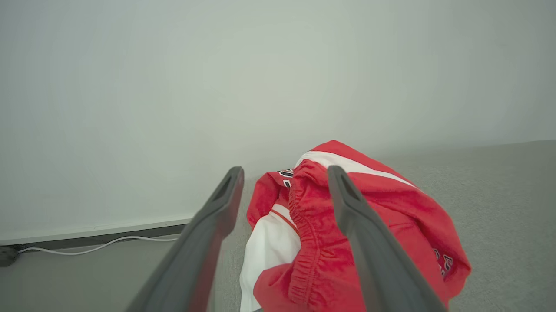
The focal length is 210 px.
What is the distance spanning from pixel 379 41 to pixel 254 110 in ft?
0.913

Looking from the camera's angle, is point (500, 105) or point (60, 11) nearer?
point (60, 11)

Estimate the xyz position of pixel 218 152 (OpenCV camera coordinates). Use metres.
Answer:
(-0.137, -0.005, 0.495)

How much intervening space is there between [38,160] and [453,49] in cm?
90.9

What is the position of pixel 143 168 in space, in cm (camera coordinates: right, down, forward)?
(-30.8, 3.1, 48.7)

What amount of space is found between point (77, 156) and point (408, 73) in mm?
728

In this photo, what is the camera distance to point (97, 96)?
0.394m

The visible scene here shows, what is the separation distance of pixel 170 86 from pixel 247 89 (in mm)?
143

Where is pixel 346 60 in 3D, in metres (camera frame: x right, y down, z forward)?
(0.134, -0.185, 0.419)

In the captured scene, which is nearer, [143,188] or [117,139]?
[117,139]

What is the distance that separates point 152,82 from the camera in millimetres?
393

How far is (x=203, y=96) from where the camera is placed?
0.419m

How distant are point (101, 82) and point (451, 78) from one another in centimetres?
70.5

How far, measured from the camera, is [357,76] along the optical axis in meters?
0.435

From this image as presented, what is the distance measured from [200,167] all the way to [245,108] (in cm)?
18.9

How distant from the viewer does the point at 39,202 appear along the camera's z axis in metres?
0.497

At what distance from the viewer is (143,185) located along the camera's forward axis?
0.515 meters

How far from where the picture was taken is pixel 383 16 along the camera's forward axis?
0.387 m

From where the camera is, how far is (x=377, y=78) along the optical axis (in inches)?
17.41

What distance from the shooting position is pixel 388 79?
444 mm

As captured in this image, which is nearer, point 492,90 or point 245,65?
point 245,65
